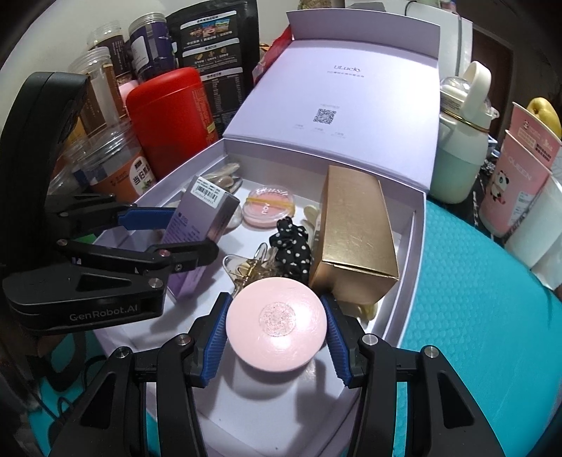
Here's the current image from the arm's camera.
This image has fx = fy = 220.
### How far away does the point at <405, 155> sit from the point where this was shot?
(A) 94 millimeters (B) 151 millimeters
B

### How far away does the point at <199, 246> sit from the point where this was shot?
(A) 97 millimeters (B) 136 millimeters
B

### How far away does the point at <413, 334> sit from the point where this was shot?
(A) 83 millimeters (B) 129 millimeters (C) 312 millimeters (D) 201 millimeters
B

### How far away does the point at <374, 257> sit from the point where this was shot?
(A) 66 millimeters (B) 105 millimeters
B

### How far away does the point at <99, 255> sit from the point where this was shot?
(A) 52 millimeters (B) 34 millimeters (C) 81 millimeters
C

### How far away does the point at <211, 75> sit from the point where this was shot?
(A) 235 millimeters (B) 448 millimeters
A

